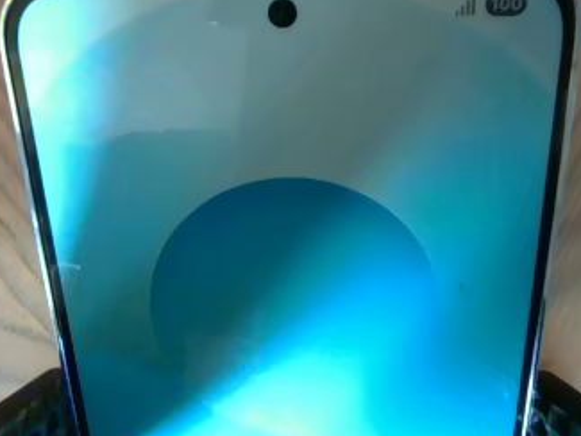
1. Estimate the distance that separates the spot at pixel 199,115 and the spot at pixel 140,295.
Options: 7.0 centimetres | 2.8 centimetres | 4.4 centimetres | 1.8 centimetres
2.8 centimetres
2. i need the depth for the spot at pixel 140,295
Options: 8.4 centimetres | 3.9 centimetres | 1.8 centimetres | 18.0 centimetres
8.4 centimetres
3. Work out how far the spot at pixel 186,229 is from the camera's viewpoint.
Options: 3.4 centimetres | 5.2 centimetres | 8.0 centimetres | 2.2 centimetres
8.0 centimetres
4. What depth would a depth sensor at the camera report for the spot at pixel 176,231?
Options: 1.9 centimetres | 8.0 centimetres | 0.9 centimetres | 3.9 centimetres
8.0 centimetres
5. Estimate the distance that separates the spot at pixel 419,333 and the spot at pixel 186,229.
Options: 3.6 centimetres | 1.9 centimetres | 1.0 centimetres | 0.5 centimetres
3.6 centimetres
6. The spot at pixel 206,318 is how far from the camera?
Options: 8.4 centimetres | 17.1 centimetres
8.4 centimetres
